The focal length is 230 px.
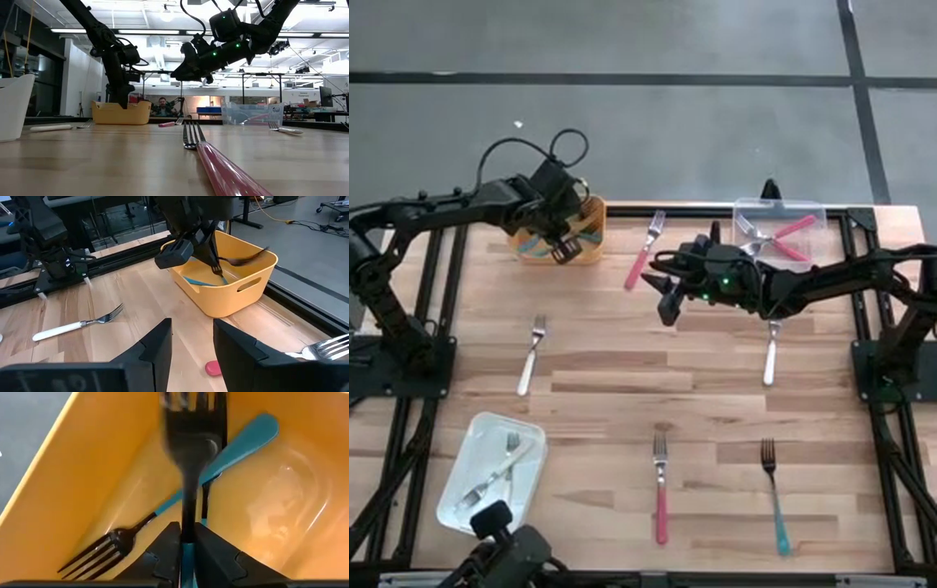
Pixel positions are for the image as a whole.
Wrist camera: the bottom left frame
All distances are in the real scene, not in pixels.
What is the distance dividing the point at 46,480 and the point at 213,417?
0.257 ft

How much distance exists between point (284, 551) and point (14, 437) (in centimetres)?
149.6

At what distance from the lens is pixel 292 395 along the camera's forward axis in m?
0.117

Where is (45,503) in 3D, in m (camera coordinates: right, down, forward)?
(-0.063, 0.006, 0.111)

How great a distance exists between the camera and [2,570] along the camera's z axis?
109 mm

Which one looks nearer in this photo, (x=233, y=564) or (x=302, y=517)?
(x=233, y=564)

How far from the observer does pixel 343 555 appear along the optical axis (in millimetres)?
114

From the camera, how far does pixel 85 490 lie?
134 millimetres

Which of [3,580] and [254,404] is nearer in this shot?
[3,580]

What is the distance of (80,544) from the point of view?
0.159 m

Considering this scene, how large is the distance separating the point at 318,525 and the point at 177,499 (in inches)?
3.46

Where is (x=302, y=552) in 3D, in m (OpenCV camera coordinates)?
(0.079, 0.039, 0.145)

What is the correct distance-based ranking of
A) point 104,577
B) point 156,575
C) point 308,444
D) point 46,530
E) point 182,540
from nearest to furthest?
point 156,575 < point 182,540 < point 46,530 < point 308,444 < point 104,577

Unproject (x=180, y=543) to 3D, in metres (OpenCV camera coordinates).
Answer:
(0.002, 0.020, 0.087)

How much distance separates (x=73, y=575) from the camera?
158 mm

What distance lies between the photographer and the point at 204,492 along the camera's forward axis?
0.506 feet

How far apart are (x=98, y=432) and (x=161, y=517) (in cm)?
7.2

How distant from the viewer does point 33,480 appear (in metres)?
0.097

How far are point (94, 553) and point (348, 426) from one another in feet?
0.545

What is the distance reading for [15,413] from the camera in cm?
125.0

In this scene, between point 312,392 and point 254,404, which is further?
point 254,404

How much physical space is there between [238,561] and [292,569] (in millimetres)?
99

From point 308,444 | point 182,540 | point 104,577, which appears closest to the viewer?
point 182,540
